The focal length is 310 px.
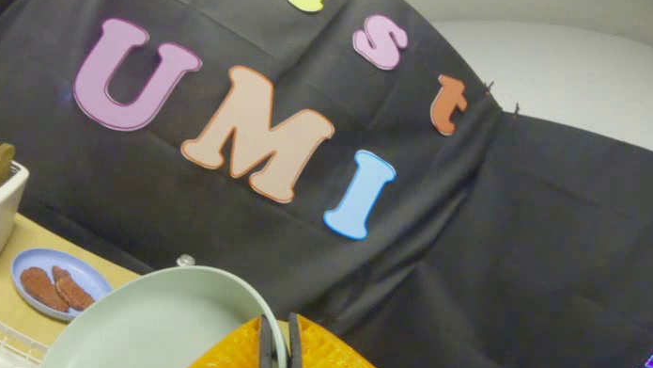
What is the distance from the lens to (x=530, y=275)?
893 mm

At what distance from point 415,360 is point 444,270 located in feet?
1.342

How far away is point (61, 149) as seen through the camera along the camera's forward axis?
57.2cm

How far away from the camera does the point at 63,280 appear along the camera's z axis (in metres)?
0.386

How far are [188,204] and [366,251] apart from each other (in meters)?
0.596

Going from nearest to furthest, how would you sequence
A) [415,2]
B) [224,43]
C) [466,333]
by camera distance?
[224,43], [466,333], [415,2]

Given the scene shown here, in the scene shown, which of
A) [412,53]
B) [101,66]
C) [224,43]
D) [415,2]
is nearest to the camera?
[101,66]

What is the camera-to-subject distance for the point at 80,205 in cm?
61.5

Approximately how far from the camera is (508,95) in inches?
64.62

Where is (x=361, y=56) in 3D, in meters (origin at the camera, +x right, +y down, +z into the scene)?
(0.129, -0.487, 0.955)

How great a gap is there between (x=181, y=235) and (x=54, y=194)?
39.2 cm

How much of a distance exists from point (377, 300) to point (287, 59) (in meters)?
0.985

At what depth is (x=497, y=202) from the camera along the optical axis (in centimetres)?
114.8

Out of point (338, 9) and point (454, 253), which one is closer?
point (338, 9)

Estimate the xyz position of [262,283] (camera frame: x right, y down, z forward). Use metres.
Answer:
(-0.188, 0.347, 0.876)

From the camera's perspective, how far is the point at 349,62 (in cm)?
93.3

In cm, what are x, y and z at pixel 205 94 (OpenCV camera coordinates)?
(-31.2, -27.5, 73.8)

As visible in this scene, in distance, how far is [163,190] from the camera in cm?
71.9

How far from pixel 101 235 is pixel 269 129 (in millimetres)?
578

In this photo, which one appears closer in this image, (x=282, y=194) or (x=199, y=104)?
(x=199, y=104)

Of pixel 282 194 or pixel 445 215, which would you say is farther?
pixel 445 215

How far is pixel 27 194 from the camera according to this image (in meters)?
0.531

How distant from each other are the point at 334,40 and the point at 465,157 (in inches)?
29.84
